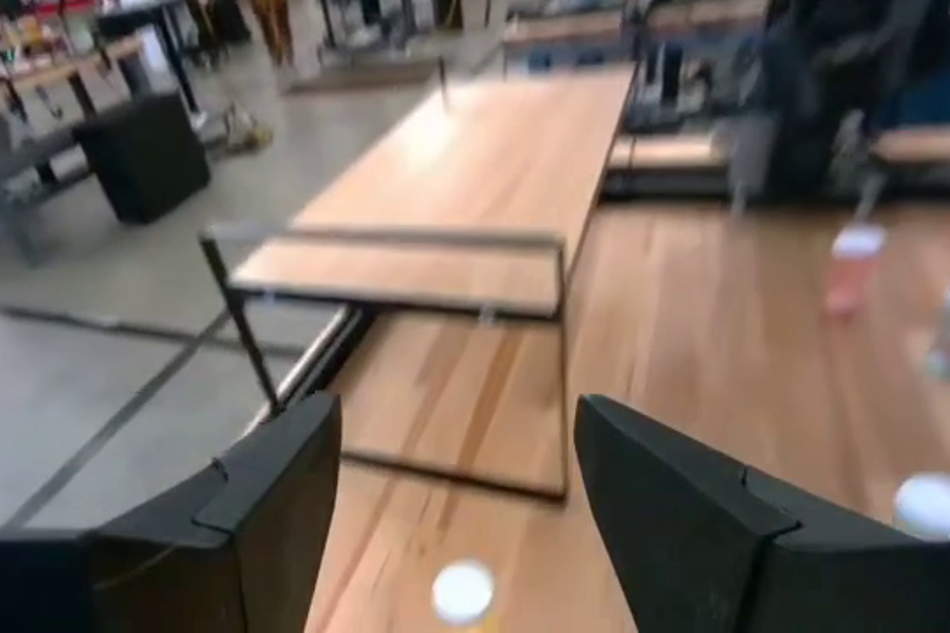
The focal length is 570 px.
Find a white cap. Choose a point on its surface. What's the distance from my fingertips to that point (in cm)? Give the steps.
Where the fingertips would meet: at (470, 421), depth ≈ 11.0 cm
White cap: at (467, 582), depth ≈ 25.0 cm
Ahead = object depth − fingertip depth = 25.0 − 11.0 = 14.0 cm
Right of the fingertips ≈ 1.2 cm
Down from the fingertips ≈ 9.6 cm
Distance = √(ahead² + right² + down²) = √(14.0² + 1.2² + 9.6²) = 17.0 cm
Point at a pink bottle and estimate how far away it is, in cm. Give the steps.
Location: (861, 240)
Opposite edges: (833, 316), (865, 225)
Span in the image = √((865 − 833)² + (316 − 225)²) = 96 px
True span ≈ 7.2 cm
Depth = focal length × true span / span in the image = 570 × 7.2 / 96 = 42.8 cm
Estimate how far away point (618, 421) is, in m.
0.092
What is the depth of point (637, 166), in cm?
66.1
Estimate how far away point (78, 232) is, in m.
3.163
